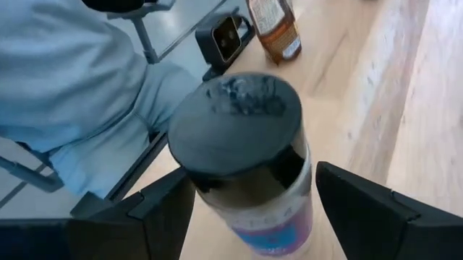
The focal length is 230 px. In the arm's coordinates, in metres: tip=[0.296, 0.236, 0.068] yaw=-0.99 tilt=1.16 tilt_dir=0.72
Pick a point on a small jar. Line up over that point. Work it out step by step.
Small jar: pixel (245, 166)
Spot straight below the gripper: (278, 226)
Gap right in the image ≈ 0.005 m (measured parallel to the ground, though from here the point appears left of the landing spot)
Gap up in the image ≈ -0.027 m (measured parallel to the ground, though from here the point appears above the landing spot)
Image right, in the arm's axes = (cos(yaw), sin(yaw)) = (cos(-0.99), sin(-0.99)) = (0.549, -0.836)
Image up, in the arm's axes = (-sin(yaw), cos(yaw)) = (0.836, 0.549)
Move = gap right * image right + gap up * image up = 0.005 * (0.549, -0.836) + (-0.027) * (0.836, 0.549) = (-0.020, -0.019) m
Goal = tip + move = (0.296, 0.236) + (-0.020, -0.019) = (0.276, 0.217) m
Distance to move = sqrt((-0.020)^2 + (-0.019)^2) = 0.028 m
Lined up before the move (within 0.02 m)? 0.028 >= 0.02, so no
